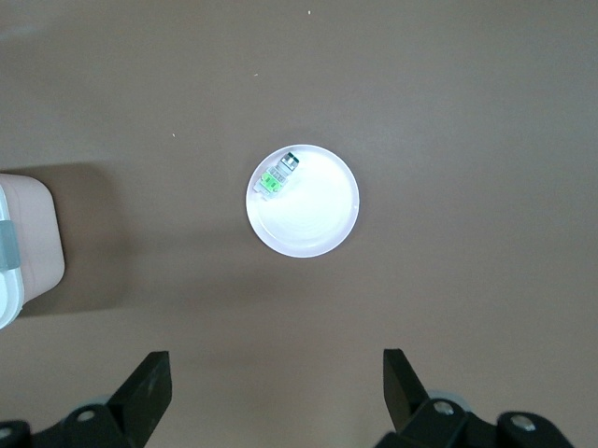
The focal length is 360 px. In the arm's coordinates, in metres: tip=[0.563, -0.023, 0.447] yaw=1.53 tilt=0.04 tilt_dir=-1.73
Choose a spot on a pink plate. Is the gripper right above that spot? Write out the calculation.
Pink plate: at (318, 219)
Spot straight below the gripper: (302, 231)
Error right in the image ≈ 0.025 m
Error up in the image ≈ 0.019 m
Image right, in the arm's axes = (cos(yaw), sin(yaw)) = (cos(1.53), sin(1.53)) = (0.041, 0.999)
Image up, in the arm's axes = (-sin(yaw), cos(yaw)) = (-0.999, 0.041)
Move = error right × image right + error up × image up = 0.025 × (0.041, 0.999) + 0.019 × (-0.999, 0.041) = (-0.018, 0.026) m
Target = tip + move = (0.563, -0.023) + (-0.018, 0.026) = (0.545, 0.003) m
Distance to move = √((-0.018)² + 0.026²) = 0.032 m
Lined up (within 0.02 m)? 0.032 ≥ 0.02, so no
